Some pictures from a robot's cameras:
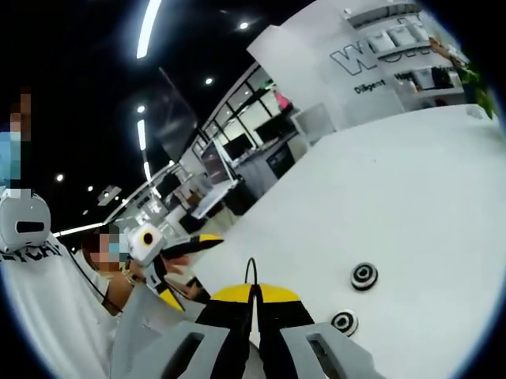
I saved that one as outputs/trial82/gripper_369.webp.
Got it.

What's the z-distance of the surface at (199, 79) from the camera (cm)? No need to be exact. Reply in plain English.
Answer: The camera sees the surface at (199, 79) at a depth of 256 centimeters.
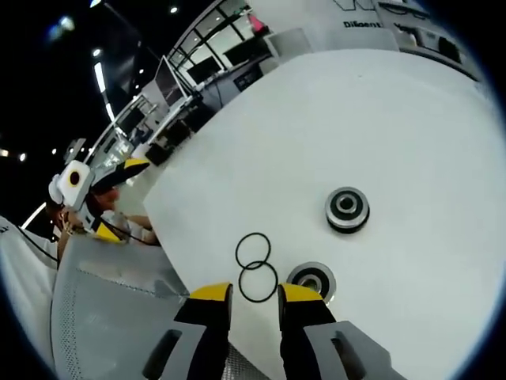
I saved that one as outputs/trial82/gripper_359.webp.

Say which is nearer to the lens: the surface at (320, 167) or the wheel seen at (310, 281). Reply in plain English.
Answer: From the camera's viewpoint, the closer of the surface at (320, 167) and the wheel seen at (310, 281) is the wheel seen at (310, 281).
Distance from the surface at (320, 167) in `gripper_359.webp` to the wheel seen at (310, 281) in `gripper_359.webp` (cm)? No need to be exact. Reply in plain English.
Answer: A straight line from the wheel seen at (310, 281) in `gripper_359.webp` to the surface at (320, 167) in `gripper_359.webp` would be 14 centimeters long.
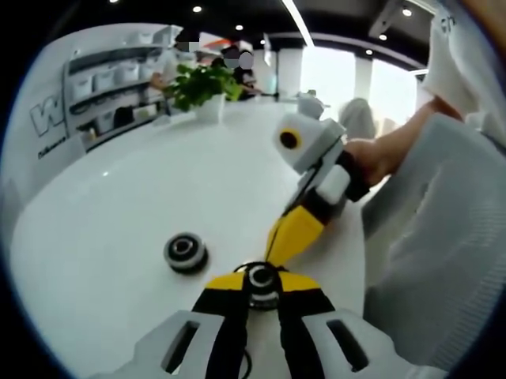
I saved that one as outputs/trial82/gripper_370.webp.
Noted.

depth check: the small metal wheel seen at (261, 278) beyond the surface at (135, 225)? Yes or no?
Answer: no
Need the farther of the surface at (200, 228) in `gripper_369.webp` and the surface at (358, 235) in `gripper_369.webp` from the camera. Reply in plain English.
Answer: Of the surface at (200, 228) in `gripper_369.webp` and the surface at (358, 235) in `gripper_369.webp`, the one with the larger depth is the surface at (200, 228) in `gripper_369.webp`.
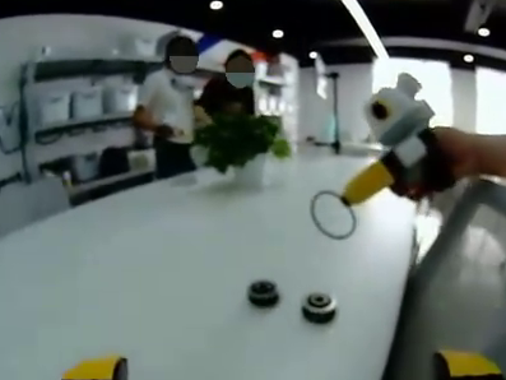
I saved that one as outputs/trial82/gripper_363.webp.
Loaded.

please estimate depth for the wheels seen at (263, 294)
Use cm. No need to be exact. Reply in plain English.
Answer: The image puts the wheels seen at (263, 294) at a depth of 33 centimeters.
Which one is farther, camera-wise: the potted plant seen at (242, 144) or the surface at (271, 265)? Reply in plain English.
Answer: Comparing how far the potted plant seen at (242, 144) and the surface at (271, 265) are from the camera, the farther is the potted plant seen at (242, 144).
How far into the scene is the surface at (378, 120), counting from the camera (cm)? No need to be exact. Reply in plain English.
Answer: The surface at (378, 120) is at a depth of 29 centimeters.
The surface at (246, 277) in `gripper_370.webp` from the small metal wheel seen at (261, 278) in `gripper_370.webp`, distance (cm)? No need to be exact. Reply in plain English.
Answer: The real-world distance between the surface at (246, 277) in `gripper_370.webp` and the small metal wheel seen at (261, 278) in `gripper_370.webp` is approximately 3 centimeters.
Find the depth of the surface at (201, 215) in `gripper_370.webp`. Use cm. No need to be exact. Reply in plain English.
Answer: From where the picture was taken, the surface at (201, 215) in `gripper_370.webp` is about 21 centimeters away.
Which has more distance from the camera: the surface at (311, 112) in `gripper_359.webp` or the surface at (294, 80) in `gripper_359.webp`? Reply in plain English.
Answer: Of the surface at (294, 80) in `gripper_359.webp` and the surface at (311, 112) in `gripper_359.webp`, the more distant from the viewpoint is the surface at (294, 80) in `gripper_359.webp`.
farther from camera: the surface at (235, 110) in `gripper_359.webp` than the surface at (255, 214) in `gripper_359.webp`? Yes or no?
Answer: yes
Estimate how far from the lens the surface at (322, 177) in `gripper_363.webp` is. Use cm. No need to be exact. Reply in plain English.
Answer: The range from the camera to the surface at (322, 177) in `gripper_363.webp` is 118 centimeters.
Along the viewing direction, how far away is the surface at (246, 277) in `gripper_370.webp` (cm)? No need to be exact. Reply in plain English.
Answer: The surface at (246, 277) in `gripper_370.webp` is at a depth of 10 centimeters.
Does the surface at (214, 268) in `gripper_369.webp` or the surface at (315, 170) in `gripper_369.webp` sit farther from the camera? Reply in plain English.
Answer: Seen from the camera, of the surface at (214, 268) in `gripper_369.webp` and the surface at (315, 170) in `gripper_369.webp` the further one is the surface at (315, 170) in `gripper_369.webp`.
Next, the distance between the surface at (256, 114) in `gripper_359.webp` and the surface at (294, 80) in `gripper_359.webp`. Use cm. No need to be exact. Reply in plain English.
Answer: The straight-line distance between the surface at (256, 114) in `gripper_359.webp` and the surface at (294, 80) in `gripper_359.webp` is 22 centimeters.
